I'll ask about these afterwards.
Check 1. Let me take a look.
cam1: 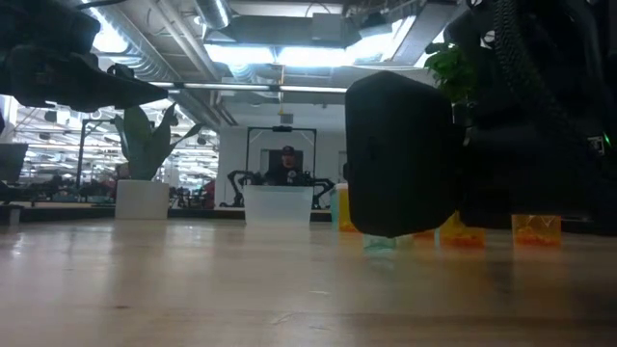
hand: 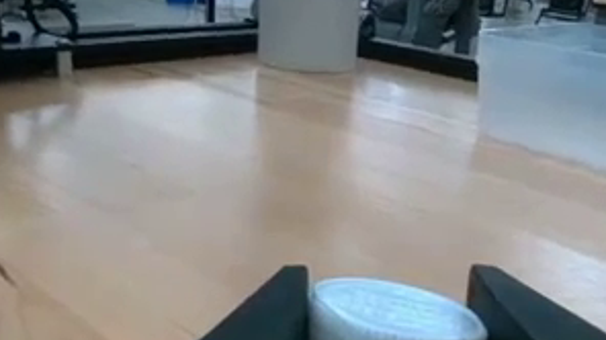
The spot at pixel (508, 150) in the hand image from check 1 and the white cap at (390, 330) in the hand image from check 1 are 35.1 centimetres apart.
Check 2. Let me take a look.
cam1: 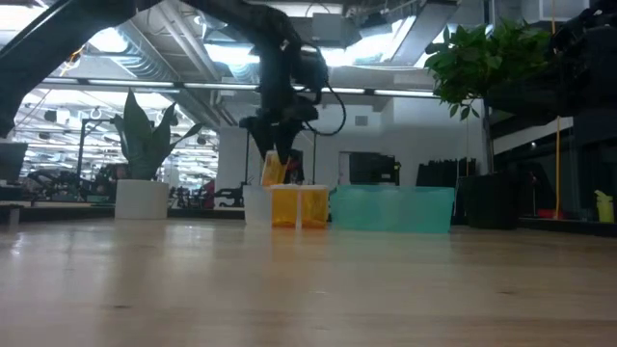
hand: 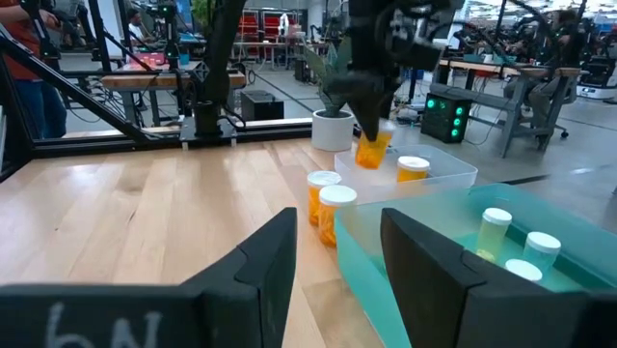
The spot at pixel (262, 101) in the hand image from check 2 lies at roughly 260.3 centimetres from the camera.
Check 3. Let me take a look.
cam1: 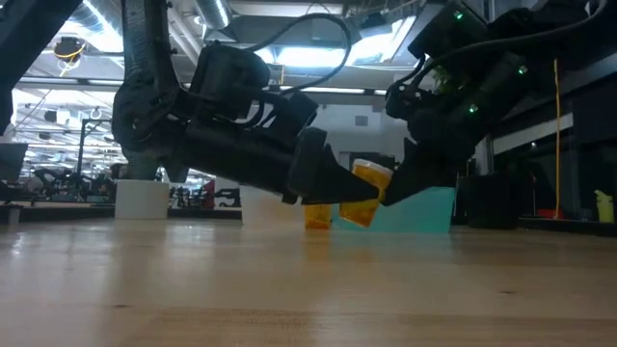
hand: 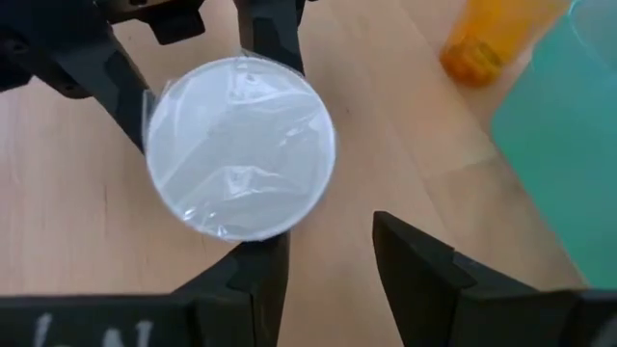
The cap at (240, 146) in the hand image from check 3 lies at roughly 7.3 centimetres from the camera.
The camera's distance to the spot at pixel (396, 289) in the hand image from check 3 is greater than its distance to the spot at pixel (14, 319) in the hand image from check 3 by 5.3 centimetres.
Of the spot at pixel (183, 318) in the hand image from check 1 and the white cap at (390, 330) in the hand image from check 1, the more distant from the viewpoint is the spot at pixel (183, 318) in the hand image from check 1.
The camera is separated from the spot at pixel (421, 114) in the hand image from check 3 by 18.2 centimetres.
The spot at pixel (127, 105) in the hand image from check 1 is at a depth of 47.0 centimetres.
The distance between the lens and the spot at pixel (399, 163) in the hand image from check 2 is 48.8 centimetres.
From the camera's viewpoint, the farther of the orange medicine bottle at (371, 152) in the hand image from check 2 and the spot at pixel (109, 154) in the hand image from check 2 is the spot at pixel (109, 154) in the hand image from check 2.
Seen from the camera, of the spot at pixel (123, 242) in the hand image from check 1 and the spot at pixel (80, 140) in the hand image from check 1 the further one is the spot at pixel (80, 140) in the hand image from check 1.
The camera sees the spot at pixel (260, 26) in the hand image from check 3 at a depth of 10.2 centimetres.
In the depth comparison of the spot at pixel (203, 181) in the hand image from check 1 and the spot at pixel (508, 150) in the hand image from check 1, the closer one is the spot at pixel (203, 181) in the hand image from check 1.
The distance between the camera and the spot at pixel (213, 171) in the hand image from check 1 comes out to 35.0 centimetres.
